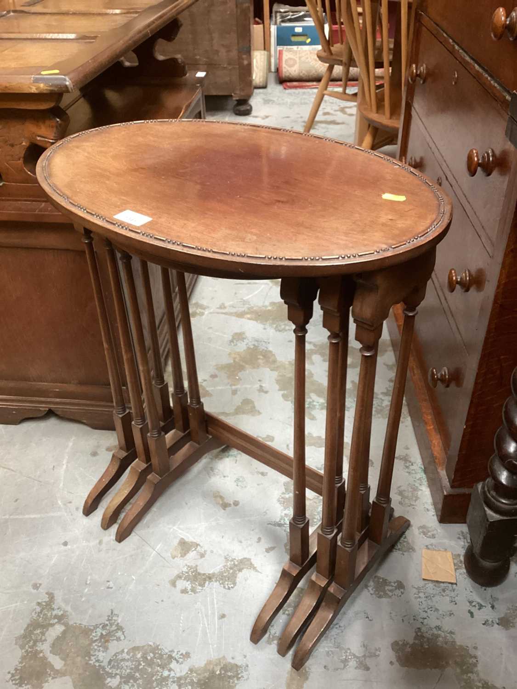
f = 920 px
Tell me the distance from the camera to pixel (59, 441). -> 2.10 m
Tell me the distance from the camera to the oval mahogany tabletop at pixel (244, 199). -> 1.36 m
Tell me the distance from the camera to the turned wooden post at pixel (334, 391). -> 1.41 m
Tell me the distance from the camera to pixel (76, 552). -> 1.82 m
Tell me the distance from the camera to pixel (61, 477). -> 2.00 m
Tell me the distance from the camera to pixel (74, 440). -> 2.10 m
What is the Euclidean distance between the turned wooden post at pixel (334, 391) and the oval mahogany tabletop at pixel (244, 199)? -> 0.32 m
